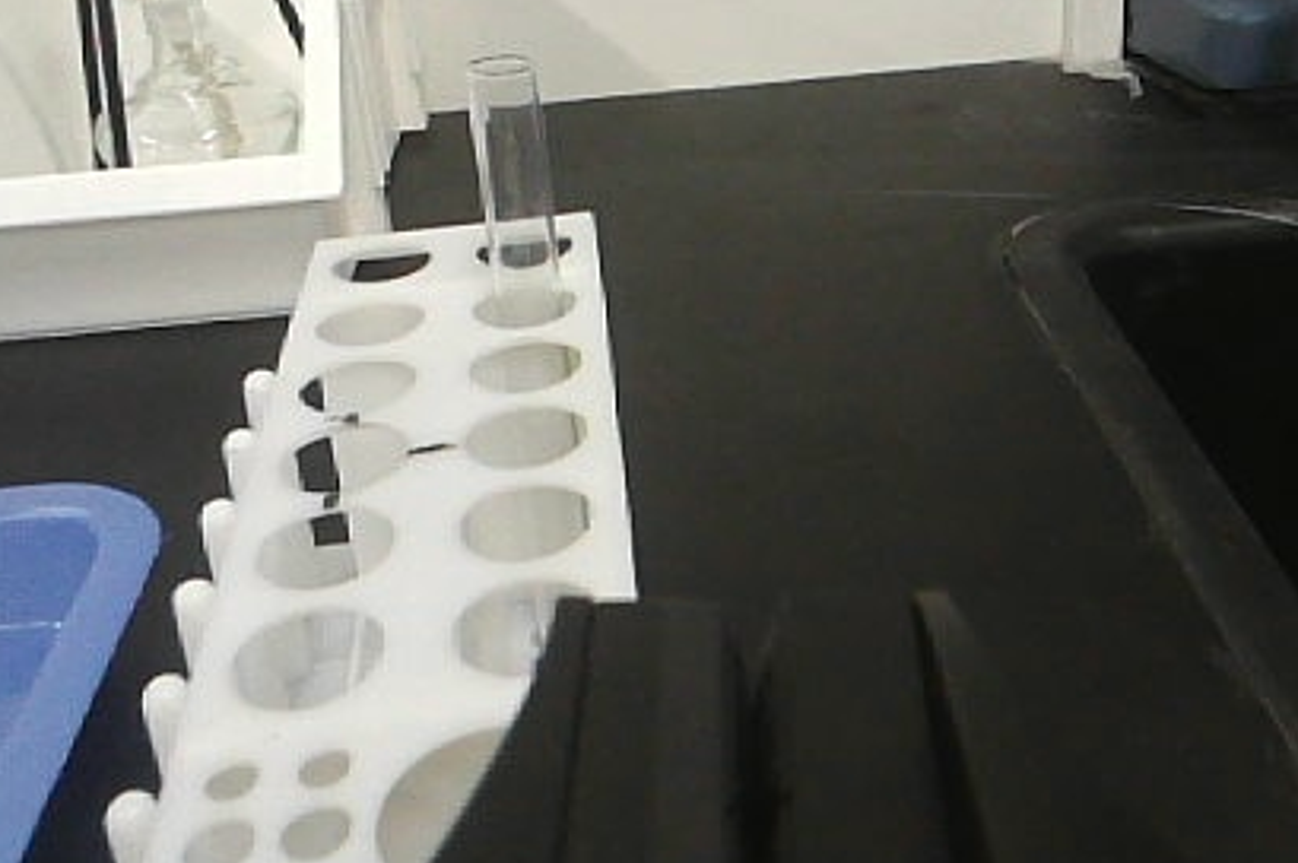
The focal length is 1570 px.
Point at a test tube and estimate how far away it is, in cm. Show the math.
Pixel: (509, 138)
Opposite edges: (506, 55), (524, 324)
Apparent span = √((524 - 506)² + (324 - 55)²) = 270 px
True span ≈ 5.9 cm
Distance = focal length × true span / apparent span = 1570 × 5.9 / 270 = 34.3 cm
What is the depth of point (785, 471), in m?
0.460
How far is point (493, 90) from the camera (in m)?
0.330
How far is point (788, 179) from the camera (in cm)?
65.9
